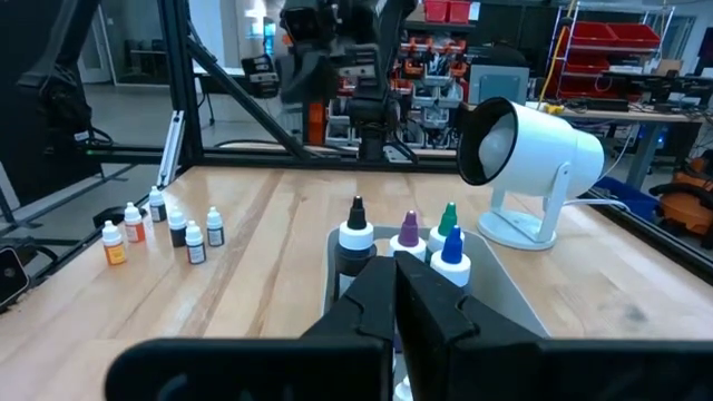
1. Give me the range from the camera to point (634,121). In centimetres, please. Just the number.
233.3
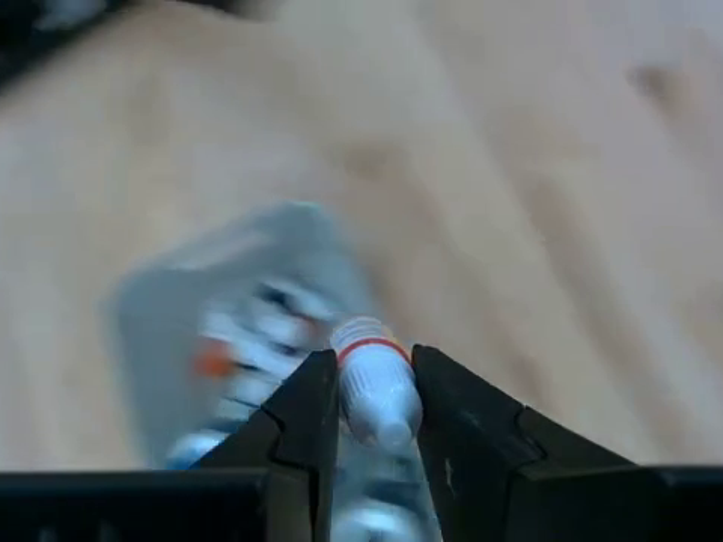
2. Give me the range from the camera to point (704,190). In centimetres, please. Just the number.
28.3
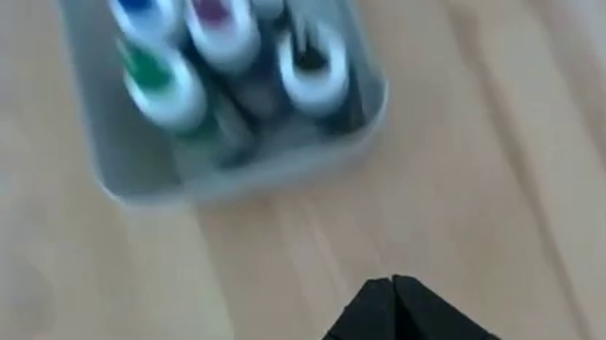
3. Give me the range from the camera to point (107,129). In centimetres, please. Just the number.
23.9
